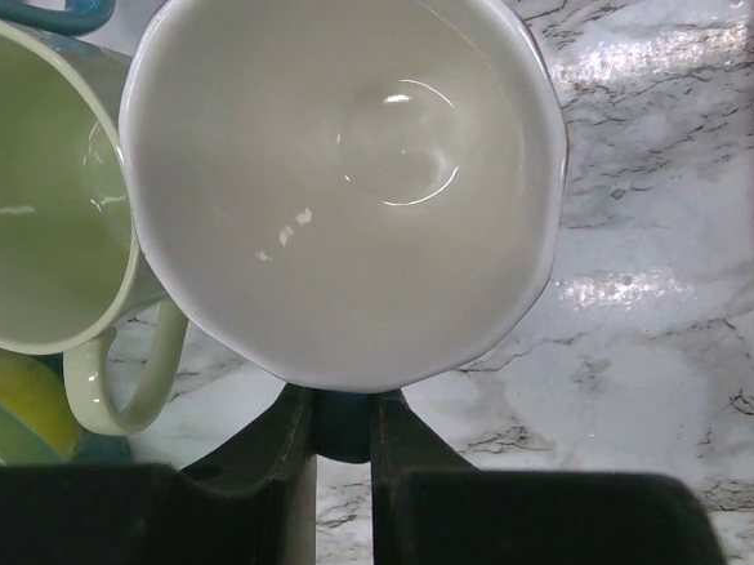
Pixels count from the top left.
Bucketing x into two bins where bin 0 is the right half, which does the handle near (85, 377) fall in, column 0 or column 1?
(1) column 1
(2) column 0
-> 1
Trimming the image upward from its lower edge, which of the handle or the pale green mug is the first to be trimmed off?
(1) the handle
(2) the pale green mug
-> 1
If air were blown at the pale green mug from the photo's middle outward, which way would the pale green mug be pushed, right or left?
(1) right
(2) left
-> 2
